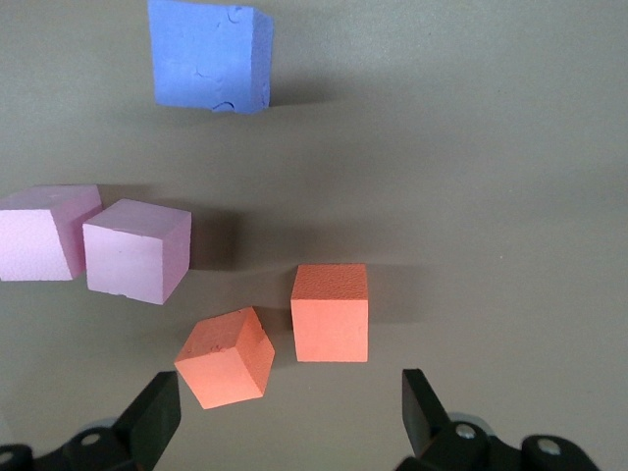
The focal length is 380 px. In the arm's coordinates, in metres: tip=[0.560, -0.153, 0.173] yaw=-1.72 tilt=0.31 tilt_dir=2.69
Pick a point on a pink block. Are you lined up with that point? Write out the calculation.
Pink block: pixel (42, 218)
Spot straight below the gripper: (320, 223)
Offset right in the image ≈ -0.198 m
Offset up in the image ≈ 0.024 m
Image right, in the arm's axes = (cos(yaw), sin(yaw)) = (cos(-1.72), sin(-1.72)) = (-0.149, -0.989)
Image up, in the arm's axes = (-sin(yaw), cos(yaw)) = (0.989, -0.149)
Move = offset right · image right + offset up · image up = -0.198 · (-0.149, -0.989) + 0.024 · (0.989, -0.149) = (0.053, 0.192) m
Target = tip + move = (0.560, -0.153) + (0.053, 0.192) = (0.613, 0.039) m
Length of the move = √(0.053² + 0.192²) = 0.199 m
Lined up (within 0.02 m)? 0.199 ≥ 0.02, so no
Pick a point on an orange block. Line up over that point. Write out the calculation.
Orange block: pixel (223, 362)
Spot straight below the gripper: (320, 223)
Offset right in the image ≈ -0.079 m
Offset up in the image ≈ -0.107 m
Image right, in the arm's axes = (cos(yaw), sin(yaw)) = (cos(-1.72), sin(-1.72)) = (-0.149, -0.989)
Image up, in the arm's axes = (-sin(yaw), cos(yaw)) = (0.989, -0.149)
Move = offset right · image right + offset up · image up = -0.079 · (-0.149, -0.989) + (-0.107) · (0.989, -0.149) = (-0.094, 0.094) m
Target = tip + move = (0.560, -0.153) + (-0.094, 0.094) = (0.466, -0.059) m
Length of the move = √((-0.094)² + 0.094²) = 0.133 m
Lined up to begin with (within 0.02 m)? 0.133 ≥ 0.02, so no
